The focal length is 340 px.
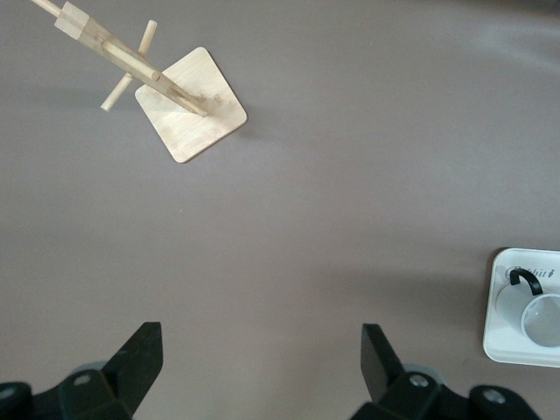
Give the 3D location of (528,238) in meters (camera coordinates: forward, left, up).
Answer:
(0.627, -0.458, -0.046)

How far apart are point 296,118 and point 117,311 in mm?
523

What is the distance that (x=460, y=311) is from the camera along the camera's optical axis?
0.646 metres

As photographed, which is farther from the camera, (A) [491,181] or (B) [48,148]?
(B) [48,148]

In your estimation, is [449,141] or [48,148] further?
[48,148]

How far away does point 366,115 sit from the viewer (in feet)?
2.050

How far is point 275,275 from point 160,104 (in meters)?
0.390

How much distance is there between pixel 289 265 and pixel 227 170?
217 mm

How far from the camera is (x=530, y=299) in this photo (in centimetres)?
55.7

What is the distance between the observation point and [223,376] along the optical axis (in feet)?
2.240

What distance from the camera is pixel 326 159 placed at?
25.02 inches

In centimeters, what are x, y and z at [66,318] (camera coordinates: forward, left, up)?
(69.0, 44.5, -21.4)

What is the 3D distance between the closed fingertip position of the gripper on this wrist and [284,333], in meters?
0.533

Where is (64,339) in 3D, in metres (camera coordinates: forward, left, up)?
(0.694, 0.452, -0.261)

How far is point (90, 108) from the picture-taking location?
65.2 cm

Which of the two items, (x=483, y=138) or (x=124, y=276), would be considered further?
(x=124, y=276)

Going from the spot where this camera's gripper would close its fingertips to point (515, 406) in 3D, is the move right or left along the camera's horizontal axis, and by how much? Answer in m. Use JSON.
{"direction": "right", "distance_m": 0.075}

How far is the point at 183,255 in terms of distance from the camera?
66.6 centimetres

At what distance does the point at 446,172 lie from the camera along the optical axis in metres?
0.626

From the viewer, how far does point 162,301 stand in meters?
0.676

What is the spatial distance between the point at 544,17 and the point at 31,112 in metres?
0.966

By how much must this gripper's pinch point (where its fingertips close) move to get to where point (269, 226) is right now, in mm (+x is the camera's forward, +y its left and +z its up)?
(487, 14, 38)

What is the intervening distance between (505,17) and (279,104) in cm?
42.7

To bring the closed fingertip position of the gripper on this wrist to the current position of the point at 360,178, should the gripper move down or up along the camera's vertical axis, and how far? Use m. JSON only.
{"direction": "up", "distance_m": 0.127}

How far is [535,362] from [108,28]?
1.029m
